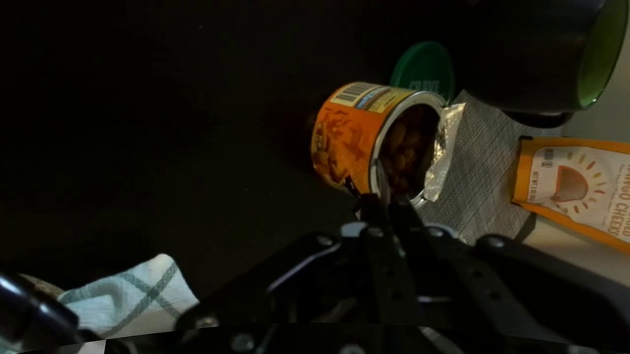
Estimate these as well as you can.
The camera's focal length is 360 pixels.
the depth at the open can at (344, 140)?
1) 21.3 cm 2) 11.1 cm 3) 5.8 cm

1)

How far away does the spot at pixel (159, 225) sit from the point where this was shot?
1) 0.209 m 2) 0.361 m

1)

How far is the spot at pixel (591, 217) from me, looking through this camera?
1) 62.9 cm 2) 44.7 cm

2)

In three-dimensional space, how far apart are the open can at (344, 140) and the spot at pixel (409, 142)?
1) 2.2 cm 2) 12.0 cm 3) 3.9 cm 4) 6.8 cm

3)

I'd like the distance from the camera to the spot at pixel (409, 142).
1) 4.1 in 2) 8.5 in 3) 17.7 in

2)

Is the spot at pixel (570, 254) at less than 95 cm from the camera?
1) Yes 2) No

1)

